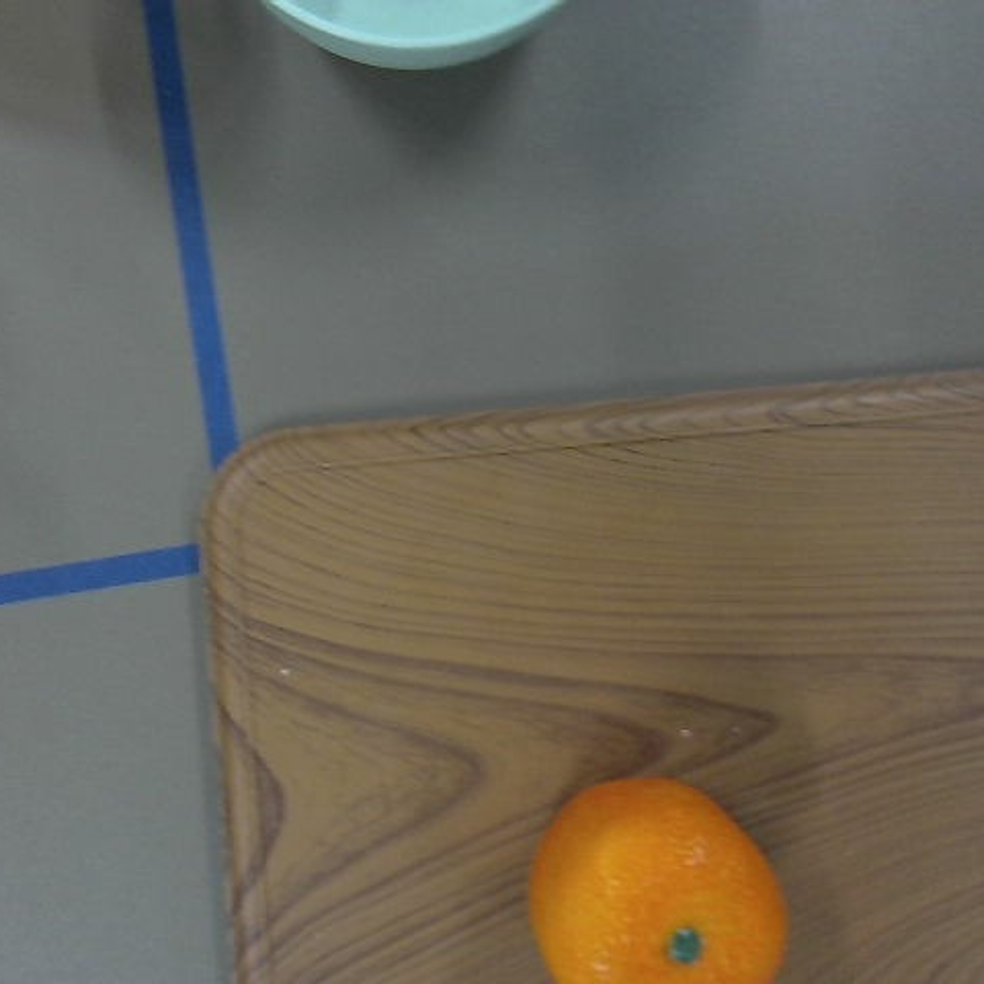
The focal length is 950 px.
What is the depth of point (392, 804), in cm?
31.2
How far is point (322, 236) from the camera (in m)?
0.319
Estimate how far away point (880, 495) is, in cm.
31.7
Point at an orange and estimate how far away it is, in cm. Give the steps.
Position in the image: (650, 886)
Edges: (529, 880), (775, 880)
Apparent size = 775 − 529 = 246 px
True size ≈ 7.0 cm
Distance = focal length × true size / apparent size = 950 × 7.0 / 246 = 27.0 cm
